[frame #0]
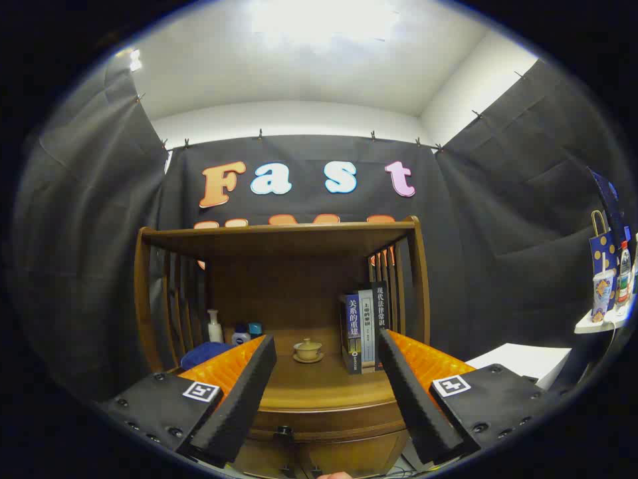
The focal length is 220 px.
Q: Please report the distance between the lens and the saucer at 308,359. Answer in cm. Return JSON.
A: {"result_cm": 54.1}
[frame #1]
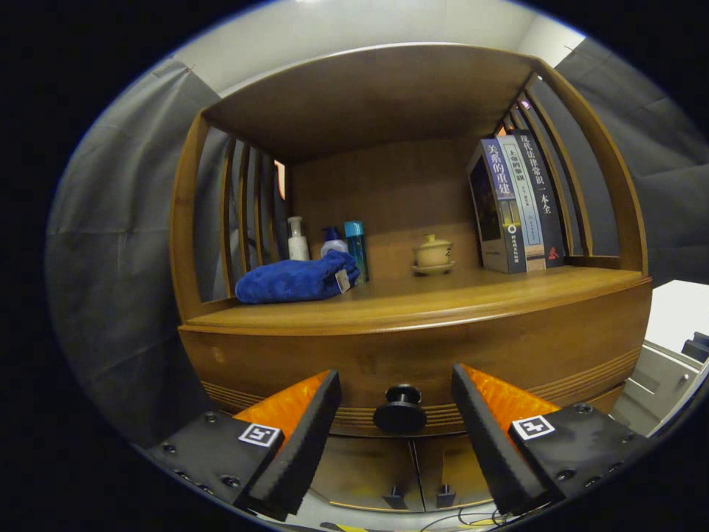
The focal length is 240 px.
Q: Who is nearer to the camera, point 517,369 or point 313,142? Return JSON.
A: {"result": "point 517,369"}
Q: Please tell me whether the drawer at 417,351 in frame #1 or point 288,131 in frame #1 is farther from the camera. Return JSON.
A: {"result": "point 288,131 in frame #1"}
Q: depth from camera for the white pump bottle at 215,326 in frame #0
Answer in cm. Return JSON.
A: {"result_cm": 58.0}
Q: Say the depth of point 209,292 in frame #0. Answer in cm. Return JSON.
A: {"result_cm": 65.8}
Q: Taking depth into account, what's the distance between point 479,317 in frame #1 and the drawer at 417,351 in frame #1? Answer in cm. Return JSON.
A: {"result_cm": 5.8}
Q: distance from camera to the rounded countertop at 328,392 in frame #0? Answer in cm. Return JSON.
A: {"result_cm": 36.9}
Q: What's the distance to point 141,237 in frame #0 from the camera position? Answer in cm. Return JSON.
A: {"result_cm": 34.9}
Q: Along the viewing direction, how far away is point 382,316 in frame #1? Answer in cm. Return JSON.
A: {"result_cm": 19.3}
